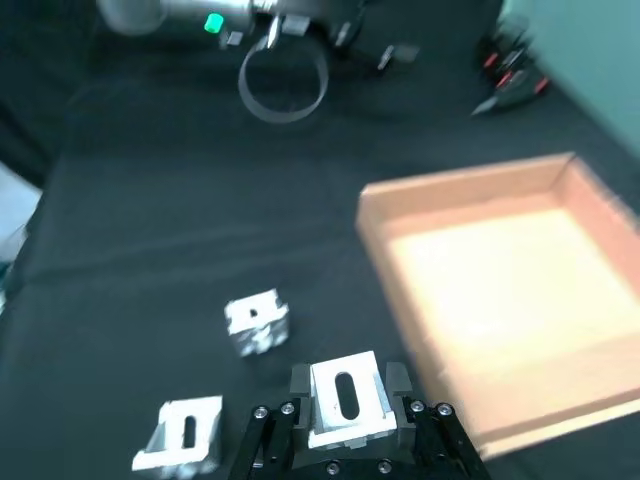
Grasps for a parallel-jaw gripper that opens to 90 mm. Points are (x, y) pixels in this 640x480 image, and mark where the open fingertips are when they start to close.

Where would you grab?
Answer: [[199, 348], [321, 329]]

